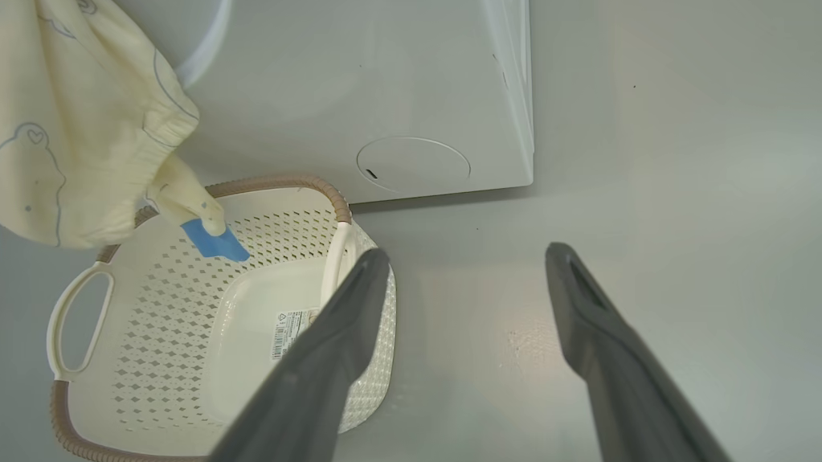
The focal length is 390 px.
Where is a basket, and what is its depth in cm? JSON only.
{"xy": [206, 316], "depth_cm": 46.8}
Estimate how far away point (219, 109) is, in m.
0.307
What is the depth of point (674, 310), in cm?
32.8
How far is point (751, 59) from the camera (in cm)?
41.7
